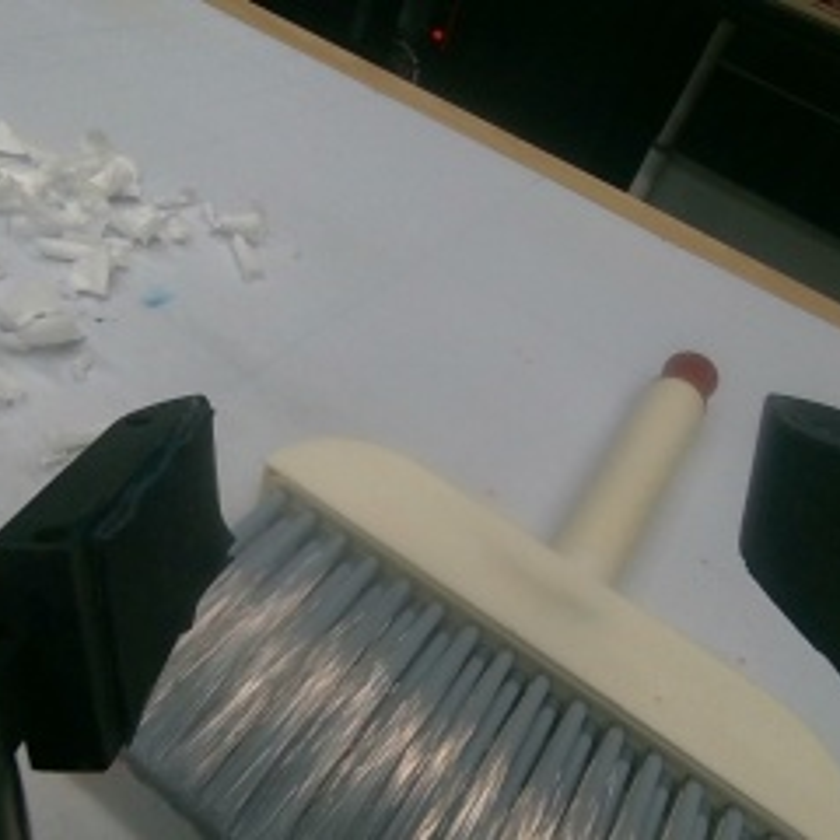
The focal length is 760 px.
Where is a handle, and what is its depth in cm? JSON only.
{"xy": [596, 540], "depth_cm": 23.6}
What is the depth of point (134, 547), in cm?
7.3
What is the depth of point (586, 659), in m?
0.19
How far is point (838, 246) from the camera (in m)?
1.53
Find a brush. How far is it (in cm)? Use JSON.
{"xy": [421, 687], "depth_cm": 17.9}
